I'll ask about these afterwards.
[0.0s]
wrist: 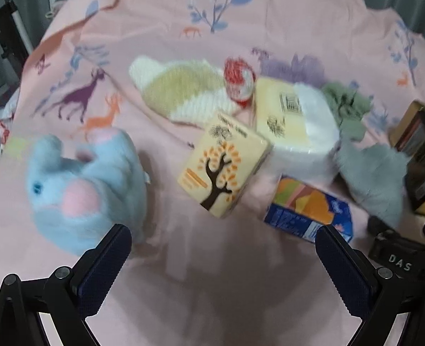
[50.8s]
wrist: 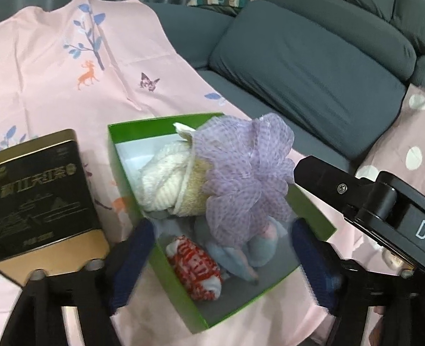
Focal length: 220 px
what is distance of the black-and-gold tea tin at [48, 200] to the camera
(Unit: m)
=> Approximately 0.155 m.
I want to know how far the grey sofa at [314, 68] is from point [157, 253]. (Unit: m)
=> Estimated: 0.650 m.
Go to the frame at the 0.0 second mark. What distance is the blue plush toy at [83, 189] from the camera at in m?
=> Its depth is about 0.103 m.
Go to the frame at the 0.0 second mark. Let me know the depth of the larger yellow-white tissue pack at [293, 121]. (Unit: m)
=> It's 0.187 m away.
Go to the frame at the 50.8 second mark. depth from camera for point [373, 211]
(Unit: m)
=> Looks like 0.064 m.
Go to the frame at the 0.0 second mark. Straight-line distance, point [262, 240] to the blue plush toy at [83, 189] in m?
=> The distance is about 0.137 m.
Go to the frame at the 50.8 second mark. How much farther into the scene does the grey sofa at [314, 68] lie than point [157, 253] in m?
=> 0.379 m, approximately.
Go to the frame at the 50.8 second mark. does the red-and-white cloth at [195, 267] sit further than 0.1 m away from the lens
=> yes
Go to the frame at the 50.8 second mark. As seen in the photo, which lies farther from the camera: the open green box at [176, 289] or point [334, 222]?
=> Point [334, 222] is further away.
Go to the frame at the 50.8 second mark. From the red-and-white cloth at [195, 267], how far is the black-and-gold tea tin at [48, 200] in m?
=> About 0.149 m, straight-line.
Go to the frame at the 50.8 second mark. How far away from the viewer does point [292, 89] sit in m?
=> Somewhere near 0.587 m.
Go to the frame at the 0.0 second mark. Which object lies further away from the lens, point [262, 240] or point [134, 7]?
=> The more distant is point [134, 7].
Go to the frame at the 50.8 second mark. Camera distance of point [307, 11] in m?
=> The camera is 0.595 m from point [307, 11].
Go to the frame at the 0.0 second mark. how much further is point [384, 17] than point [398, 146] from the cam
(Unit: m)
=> Around 0.157 m, I think.
